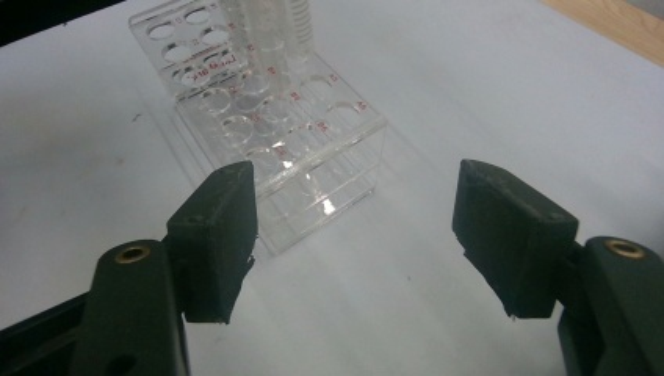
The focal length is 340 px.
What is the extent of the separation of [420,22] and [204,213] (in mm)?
307

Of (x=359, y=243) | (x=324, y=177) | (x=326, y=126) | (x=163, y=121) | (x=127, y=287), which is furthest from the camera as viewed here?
(x=163, y=121)

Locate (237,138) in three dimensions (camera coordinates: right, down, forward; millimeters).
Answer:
(-46, -24, 166)

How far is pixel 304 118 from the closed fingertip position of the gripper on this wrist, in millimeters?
74

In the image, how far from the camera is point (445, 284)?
0.198 m

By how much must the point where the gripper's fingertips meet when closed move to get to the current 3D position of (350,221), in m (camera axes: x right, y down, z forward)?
(0.003, 0.015, 0.106)

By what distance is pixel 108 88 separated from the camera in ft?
0.904

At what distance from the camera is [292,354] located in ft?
0.594

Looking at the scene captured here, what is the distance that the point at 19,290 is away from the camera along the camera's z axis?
0.198 meters

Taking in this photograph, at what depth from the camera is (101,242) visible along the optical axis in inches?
8.36

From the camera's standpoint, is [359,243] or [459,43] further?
[459,43]

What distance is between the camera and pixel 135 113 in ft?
0.861

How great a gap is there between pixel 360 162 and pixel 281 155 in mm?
92

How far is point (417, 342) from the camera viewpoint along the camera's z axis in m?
0.183

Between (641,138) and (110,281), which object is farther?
(641,138)

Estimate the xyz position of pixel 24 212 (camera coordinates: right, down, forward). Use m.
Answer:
(-0.203, 0.016, 0.223)

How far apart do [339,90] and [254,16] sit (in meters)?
0.076

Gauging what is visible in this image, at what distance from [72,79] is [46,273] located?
0.168 meters

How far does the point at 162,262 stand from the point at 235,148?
0.102 meters

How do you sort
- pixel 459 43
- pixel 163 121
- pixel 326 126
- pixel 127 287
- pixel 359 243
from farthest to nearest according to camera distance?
pixel 459 43
pixel 163 121
pixel 359 243
pixel 326 126
pixel 127 287

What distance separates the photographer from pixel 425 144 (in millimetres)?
246

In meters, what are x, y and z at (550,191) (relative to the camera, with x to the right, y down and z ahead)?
(0.146, 0.003, 0.226)

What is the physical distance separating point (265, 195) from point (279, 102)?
2.11 inches

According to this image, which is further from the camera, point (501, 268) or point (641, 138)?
point (641, 138)

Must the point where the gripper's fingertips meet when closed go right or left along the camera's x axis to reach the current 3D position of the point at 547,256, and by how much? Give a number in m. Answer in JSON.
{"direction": "right", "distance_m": 0.034}

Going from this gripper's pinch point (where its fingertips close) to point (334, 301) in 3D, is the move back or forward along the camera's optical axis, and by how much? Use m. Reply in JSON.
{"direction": "forward", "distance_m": 0.082}

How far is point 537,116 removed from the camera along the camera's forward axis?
0.846 feet
